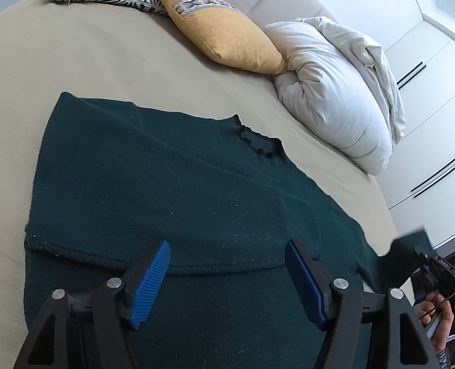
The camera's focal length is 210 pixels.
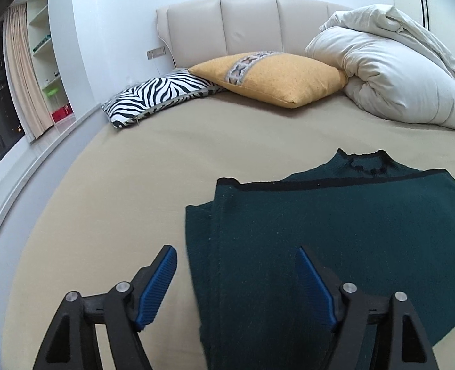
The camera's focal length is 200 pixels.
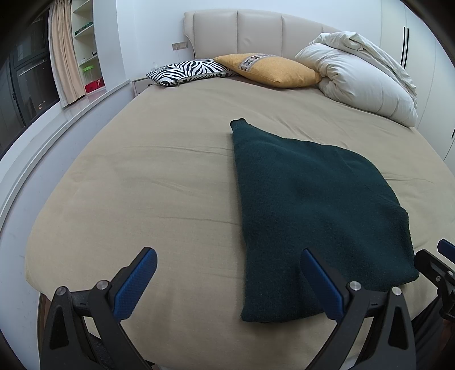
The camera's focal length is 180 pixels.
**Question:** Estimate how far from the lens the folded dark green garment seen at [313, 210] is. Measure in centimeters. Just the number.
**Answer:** 15.7

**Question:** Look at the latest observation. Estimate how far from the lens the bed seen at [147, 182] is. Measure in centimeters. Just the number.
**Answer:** 23.1

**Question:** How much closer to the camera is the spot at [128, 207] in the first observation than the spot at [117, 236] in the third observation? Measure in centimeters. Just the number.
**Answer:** 2.8

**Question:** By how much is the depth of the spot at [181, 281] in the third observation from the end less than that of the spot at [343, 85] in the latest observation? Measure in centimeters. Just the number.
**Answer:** 32.4

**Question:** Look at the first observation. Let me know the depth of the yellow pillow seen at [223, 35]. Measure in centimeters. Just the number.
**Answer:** 36.1

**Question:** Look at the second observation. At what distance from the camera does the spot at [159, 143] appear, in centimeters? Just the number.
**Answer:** 37.2

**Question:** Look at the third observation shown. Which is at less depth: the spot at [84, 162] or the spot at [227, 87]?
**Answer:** spot at [84, 162]

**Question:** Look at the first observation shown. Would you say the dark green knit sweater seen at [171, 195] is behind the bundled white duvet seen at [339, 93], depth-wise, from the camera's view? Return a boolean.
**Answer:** false

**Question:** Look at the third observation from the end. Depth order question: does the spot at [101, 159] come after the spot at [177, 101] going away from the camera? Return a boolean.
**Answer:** false

